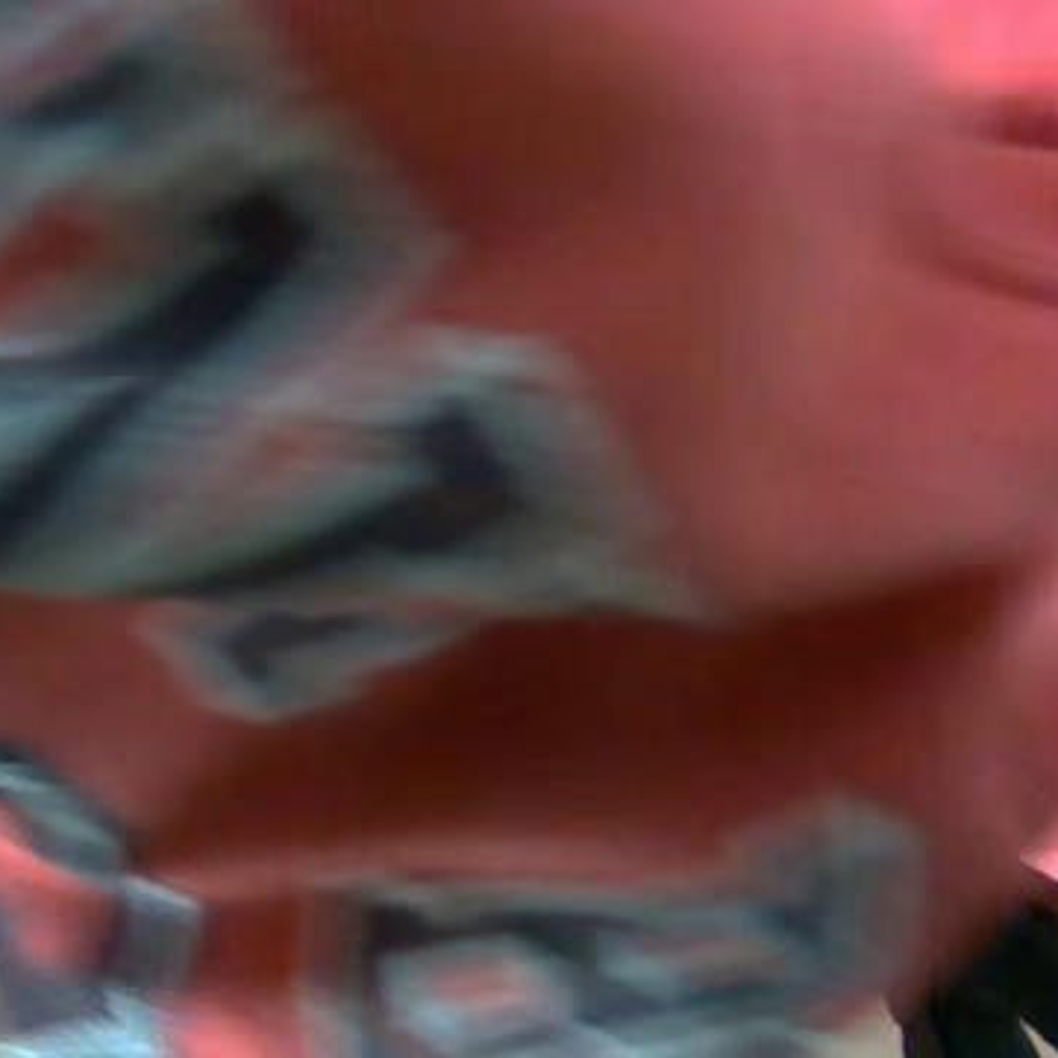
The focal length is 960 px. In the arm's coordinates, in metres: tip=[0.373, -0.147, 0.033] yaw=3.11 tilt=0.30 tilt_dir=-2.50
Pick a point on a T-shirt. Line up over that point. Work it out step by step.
T-shirt: at (477, 474)
Spot straight below the gripper: (340, 691)
Gap right in the picture ≈ 0.019 m
Gap up in the picture ≈ 0.031 m
Picture right, in the arm's axes = (cos(yaw), sin(yaw)) = (cos(3.11), sin(3.11)) = (-1.000, 0.032)
Picture up, in the arm's axes = (-sin(yaw), cos(yaw)) = (-0.032, -1.000)
Move = gap right × picture right + gap up × picture up = 0.019 × (-1.000, 0.032) + 0.031 × (-0.032, -1.000) = (-0.020, -0.030) m
New position = tip + move = (0.373, -0.147) + (-0.020, -0.030) = (0.353, -0.177) m
Distance to move = √((-0.020)² + (-0.030)²) = 0.036 m
Lined up to begin with (within 0.02 m)? 0.036 ≥ 0.02, so no
